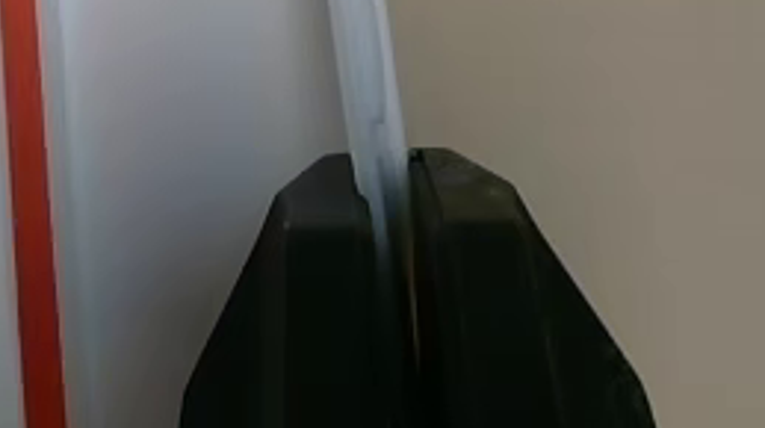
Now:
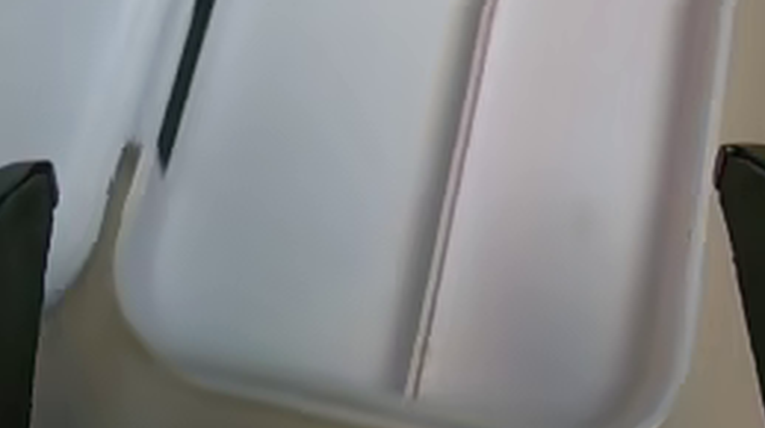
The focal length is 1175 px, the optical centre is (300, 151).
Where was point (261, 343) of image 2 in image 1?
out of view
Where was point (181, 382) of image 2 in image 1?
out of view
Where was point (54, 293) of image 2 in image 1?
out of view
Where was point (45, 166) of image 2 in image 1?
out of view
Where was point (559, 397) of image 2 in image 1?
out of view
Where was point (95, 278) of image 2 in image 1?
out of view
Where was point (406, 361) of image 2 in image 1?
out of view
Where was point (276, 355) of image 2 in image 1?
out of view
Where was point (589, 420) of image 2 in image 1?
out of view
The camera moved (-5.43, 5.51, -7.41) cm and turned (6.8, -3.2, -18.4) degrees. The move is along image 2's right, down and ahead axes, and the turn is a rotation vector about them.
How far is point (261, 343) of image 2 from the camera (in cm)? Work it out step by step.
Same point in image 1: out of view, so can't triangulate
Depth by eye ≈ 18.2 cm
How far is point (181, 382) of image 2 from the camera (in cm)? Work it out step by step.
Same point in image 1: out of view, so can't triangulate
Depth by eye ≈ 18.1 cm
